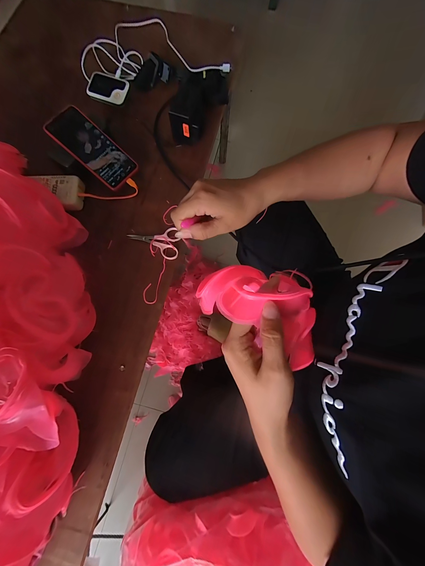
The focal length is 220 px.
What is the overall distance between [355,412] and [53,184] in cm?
59.7

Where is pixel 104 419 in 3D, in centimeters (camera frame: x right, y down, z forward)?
(-18.8, 23.9, 37.9)

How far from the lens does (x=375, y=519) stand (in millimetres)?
164

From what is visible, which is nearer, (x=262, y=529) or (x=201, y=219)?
(x=201, y=219)

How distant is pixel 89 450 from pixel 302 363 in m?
0.39

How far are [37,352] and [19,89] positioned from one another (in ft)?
2.15

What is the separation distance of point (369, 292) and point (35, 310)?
436 mm

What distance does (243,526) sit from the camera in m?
0.38

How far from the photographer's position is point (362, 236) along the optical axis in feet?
1.73

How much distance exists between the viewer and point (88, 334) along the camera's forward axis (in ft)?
1.30

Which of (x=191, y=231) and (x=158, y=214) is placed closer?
(x=191, y=231)

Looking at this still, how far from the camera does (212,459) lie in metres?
0.48

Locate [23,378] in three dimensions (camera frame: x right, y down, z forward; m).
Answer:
(-0.233, 0.118, 0.267)

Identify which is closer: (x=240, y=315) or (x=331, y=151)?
(x=240, y=315)

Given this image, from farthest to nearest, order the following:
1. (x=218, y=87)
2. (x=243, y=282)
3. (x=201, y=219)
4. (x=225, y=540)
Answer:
(x=218, y=87), (x=225, y=540), (x=201, y=219), (x=243, y=282)

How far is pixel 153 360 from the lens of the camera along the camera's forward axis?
0.82 m

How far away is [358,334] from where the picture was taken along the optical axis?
225mm

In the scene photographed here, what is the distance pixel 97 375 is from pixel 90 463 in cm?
13.9

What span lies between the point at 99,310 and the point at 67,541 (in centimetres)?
35.9

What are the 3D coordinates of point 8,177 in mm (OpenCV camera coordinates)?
(-322, -167, 343)

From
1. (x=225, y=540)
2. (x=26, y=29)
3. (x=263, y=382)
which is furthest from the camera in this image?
(x=26, y=29)

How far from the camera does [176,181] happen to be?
1.498 feet

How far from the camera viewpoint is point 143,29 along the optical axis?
535mm
